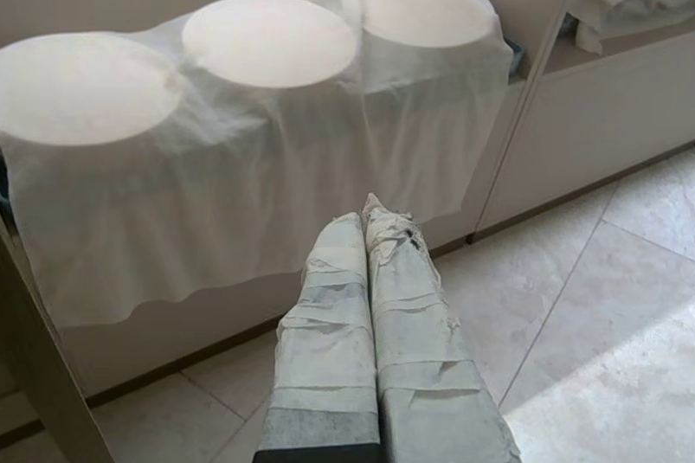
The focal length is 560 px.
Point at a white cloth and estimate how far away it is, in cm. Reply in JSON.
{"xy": [248, 161], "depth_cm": 74.1}
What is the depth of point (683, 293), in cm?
122.0
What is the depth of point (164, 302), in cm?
84.2
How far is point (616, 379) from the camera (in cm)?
105.9
